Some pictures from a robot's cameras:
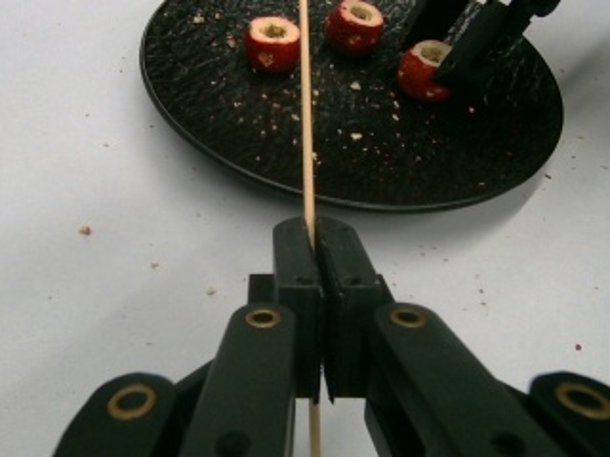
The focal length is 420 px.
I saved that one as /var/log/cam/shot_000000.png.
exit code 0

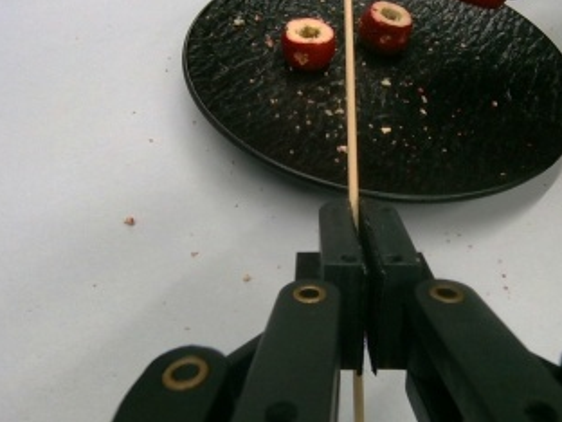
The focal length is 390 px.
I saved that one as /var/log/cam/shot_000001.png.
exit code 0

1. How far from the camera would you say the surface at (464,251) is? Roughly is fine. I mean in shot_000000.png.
0.18m.
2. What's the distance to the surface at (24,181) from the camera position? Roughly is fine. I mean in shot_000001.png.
0.18m.
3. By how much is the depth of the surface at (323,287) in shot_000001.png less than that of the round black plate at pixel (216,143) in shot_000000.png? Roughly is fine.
0.09m.
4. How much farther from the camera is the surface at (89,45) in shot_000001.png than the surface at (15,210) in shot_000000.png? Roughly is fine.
0.09m.
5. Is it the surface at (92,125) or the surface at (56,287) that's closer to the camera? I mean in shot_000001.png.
The surface at (56,287).
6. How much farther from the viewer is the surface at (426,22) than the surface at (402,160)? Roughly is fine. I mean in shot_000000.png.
0.04m.
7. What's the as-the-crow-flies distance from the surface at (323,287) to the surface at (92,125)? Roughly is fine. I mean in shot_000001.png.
0.17m.
